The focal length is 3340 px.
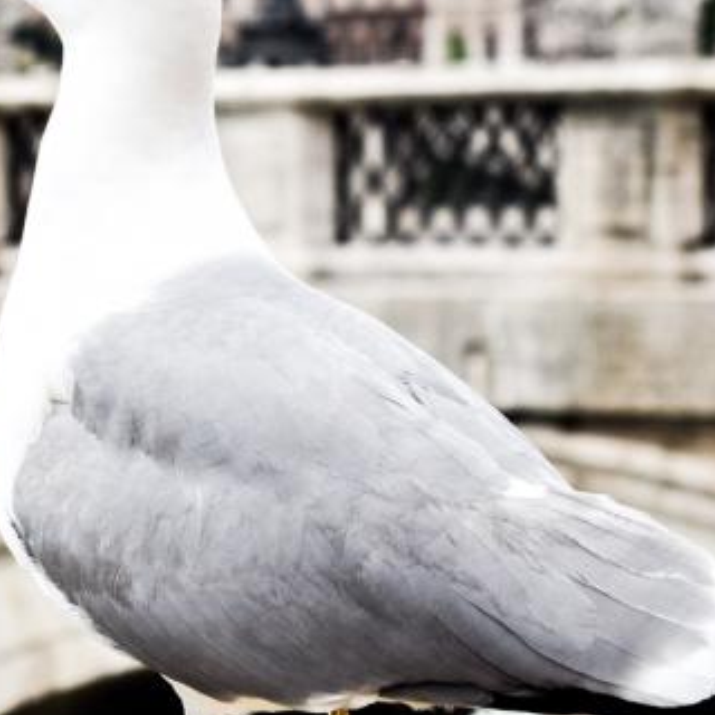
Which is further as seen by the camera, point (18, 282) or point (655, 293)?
point (655, 293)

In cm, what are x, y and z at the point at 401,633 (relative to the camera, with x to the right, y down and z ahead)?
(5, 31, 379)

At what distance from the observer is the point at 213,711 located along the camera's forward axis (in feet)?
13.4

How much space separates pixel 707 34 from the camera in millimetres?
74033

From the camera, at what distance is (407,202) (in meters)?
10.3

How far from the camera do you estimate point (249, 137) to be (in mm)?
10219

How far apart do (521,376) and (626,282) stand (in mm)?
410

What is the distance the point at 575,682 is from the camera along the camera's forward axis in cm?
371

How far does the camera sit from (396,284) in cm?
995

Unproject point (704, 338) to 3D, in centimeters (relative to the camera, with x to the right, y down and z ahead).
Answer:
(99, -5, 953)

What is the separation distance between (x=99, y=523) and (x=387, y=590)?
0.42 meters

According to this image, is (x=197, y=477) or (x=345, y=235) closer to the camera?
(x=197, y=477)

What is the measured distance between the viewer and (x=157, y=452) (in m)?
4.01

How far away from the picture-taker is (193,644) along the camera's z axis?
3.94 metres

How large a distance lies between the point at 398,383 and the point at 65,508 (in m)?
0.44

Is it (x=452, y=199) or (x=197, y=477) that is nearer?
(x=197, y=477)

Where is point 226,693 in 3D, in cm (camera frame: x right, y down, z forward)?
(-15, 40, 396)

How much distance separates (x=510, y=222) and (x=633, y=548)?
6.33 m

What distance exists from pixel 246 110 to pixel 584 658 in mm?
6587

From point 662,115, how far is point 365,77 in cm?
94

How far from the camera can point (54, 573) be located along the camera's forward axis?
4108mm
